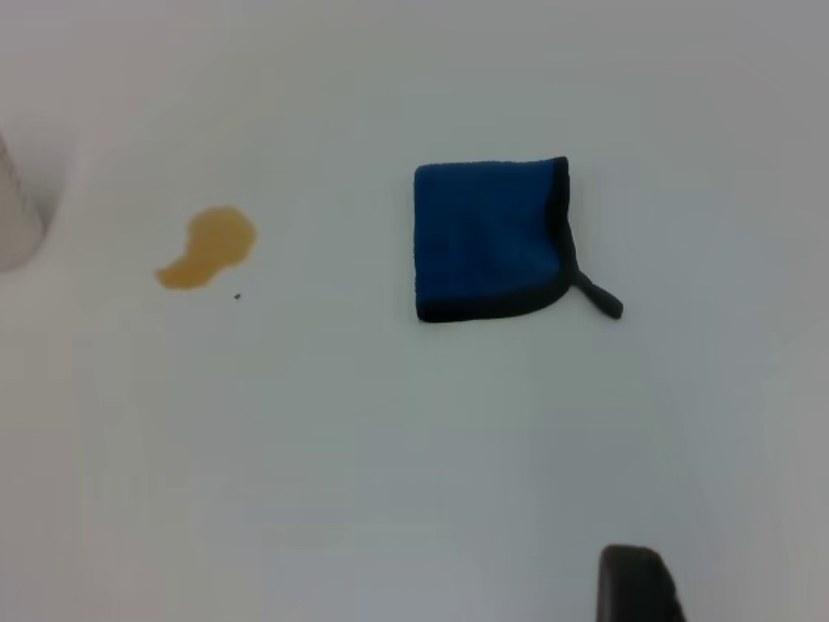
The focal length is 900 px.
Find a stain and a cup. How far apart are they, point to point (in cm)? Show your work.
Stain: at (221, 233), depth ≈ 62.6 cm
Cup: at (8, 218), depth ≈ 59.0 cm
Difference in the image plane ≈ 12.9 cm
Depth difference = 62.6 − 59.0 = 3.6 cm
Total distance = √(difference in the image plane² + depth difference²) = √(12.9² + 3.6²) = 13.4 cm
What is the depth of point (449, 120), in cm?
66.9
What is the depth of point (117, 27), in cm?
74.7
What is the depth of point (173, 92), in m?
0.702
